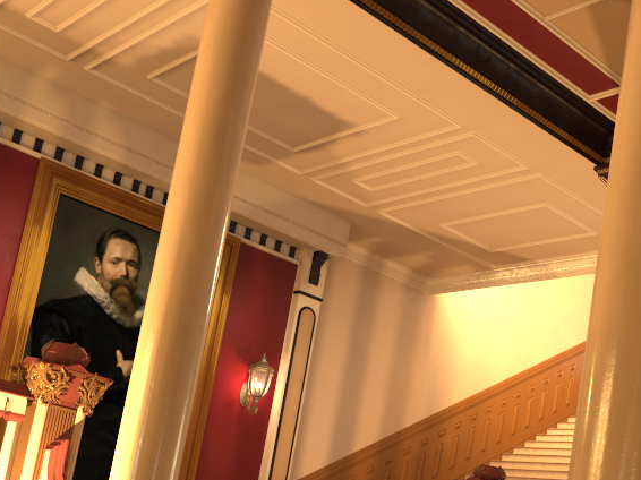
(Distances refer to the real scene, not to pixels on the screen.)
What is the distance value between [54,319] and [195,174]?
5102 mm

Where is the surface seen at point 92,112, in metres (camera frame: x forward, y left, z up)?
(10.13, 2.29, 1.24)

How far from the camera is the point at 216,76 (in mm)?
5551

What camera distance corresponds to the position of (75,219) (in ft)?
33.6

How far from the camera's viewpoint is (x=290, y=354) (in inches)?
463

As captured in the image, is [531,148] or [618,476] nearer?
[618,476]

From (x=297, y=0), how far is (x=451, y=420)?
7.81 m

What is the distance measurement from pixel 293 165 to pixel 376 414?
3.93m

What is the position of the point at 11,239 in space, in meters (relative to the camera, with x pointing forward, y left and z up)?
(9.79, 3.02, -0.01)

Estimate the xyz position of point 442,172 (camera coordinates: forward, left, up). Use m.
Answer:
(10.33, -1.24, 0.67)

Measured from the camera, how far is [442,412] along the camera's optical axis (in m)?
13.9

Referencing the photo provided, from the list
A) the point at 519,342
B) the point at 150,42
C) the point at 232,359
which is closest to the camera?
the point at 150,42

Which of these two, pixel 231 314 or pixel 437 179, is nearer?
pixel 437 179

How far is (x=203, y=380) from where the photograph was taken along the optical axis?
1094cm

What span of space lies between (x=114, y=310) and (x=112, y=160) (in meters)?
1.55

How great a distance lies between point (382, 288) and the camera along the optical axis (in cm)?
1338

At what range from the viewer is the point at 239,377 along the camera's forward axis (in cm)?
1134

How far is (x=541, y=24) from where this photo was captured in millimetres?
7303

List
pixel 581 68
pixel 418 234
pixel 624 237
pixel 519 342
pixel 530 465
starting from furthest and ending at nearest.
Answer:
pixel 519 342
pixel 530 465
pixel 418 234
pixel 581 68
pixel 624 237

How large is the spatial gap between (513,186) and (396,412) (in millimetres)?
4153

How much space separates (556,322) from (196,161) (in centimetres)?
1152

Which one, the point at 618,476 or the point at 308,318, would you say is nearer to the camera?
the point at 618,476

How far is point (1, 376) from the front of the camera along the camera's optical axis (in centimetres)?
943
